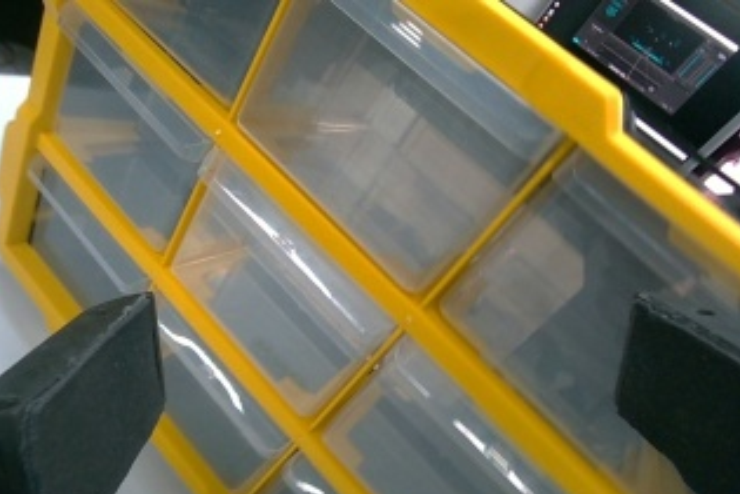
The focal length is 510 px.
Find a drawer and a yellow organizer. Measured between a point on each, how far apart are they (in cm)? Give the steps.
Drawer: at (409, 142), depth ≈ 19.1 cm
Yellow organizer: at (395, 222), depth ≈ 20.3 cm
Gap in the image plane ≈ 2.9 cm
Depth gap = 20.3 - 19.1 = 1.2 cm
Distance = √(gap in the image plane² + depth gap²) = √(2.9² + 1.2²) = 3.1 cm
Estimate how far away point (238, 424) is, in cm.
26.8
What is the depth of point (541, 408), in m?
0.193
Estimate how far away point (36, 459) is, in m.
0.062
